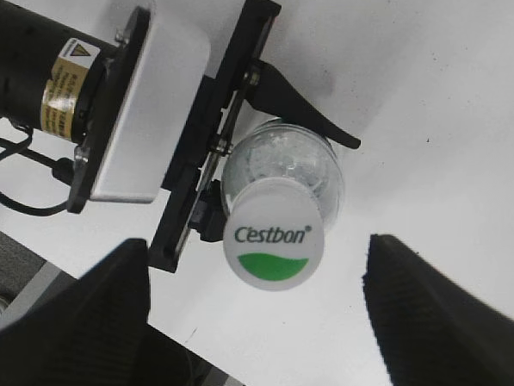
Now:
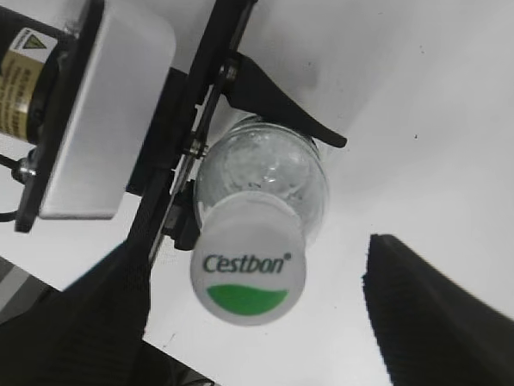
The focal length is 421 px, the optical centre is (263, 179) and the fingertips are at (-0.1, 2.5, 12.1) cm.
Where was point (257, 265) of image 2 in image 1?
[281, 235]
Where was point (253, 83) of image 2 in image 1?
[274, 87]
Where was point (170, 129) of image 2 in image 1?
[199, 130]
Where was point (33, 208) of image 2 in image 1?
[84, 191]
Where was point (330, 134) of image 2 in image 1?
[345, 136]
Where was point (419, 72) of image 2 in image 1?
[431, 79]
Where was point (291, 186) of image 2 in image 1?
[309, 185]
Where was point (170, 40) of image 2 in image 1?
[205, 46]
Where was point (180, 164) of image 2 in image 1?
[206, 162]
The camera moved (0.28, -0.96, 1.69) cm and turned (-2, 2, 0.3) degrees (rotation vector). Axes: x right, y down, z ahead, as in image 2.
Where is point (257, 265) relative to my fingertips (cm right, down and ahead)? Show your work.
In image 1: (281, 235)
Lens distortion: small
Without the rotation = (281, 235) rotated by (2, -2, -0.3) degrees = (267, 220)
Disparity in y = 220 - 265 = -45 px
Pixels from centre = 220 - 179 = 41 px
Depth = (focal length * move down - pixels from centre * move ahead) / disparity = (421 * (-0.96) - 41 * 1.69) / (-45) = (-404.16 - 69.29) / (-45) = -473.45 / (-45) = 10.5 cm
Right of the camera = (x - centre x) * depth / focal length = (257 - 263) * 10.5 / 421 = -0.1 cm
Down from the camera = (y - centre y) * depth / focal length = (265 - 179) * 10.5 / 421 = 2.1 cm
Offset = (right, down, depth) - fingertips = (-0.1, 2.1, 10.5) - (-0.1, 2.5, 12.1) = (0.0, -0.4, -1.6) cm
Between the fingers? maybe
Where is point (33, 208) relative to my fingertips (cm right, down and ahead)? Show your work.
In image 1: (84, 191)
Lens distortion: small
Without the rotation = (84, 191) rotated by (2, -2, -0.3) degrees = (66, 177)
Disparity in x = 66 - 33 = 33 px
Pixels from centre = 66 - 263 = -197 px
Depth = (focal length * move right - pixels from centre * move ahead) / disparity = (421 * 0.28 - (-197) * 1.69) / 33 = (117.88 - (-332.93)) / 33 = 450.81 / 33 = 13.7 cm
Right of the camera = (x - centre x) * depth / focal length = (33 - 263) * 13.7 / 421 = -7.5 cm
Down from the camera = (y - centre y) * depth / focal length = (208 - 179) * 13.7 / 421 = 0.9 cm
Offset = (right, down, depth) - fingertips = (-7.5, 0.9, 13.7) - (-0.1, 2.5, 12.1) = (-7.4, -1.6, 1.6) cm
Between the fingers? no
